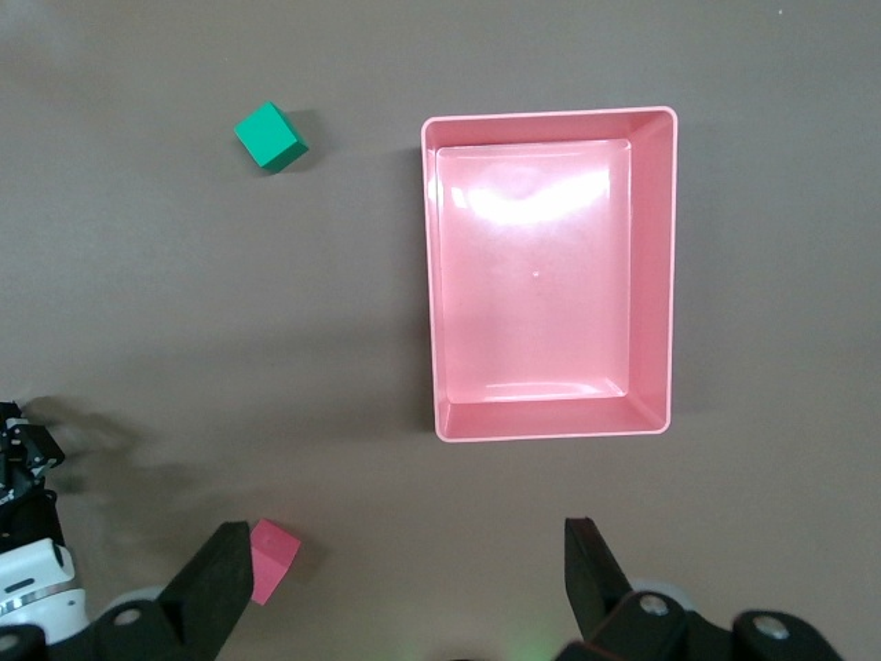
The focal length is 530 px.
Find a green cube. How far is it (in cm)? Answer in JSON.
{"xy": [270, 138], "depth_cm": 54.9}
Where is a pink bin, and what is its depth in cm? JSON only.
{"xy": [552, 205], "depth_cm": 60.2}
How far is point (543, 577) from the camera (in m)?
0.685
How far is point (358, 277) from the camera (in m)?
0.621
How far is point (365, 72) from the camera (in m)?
0.580
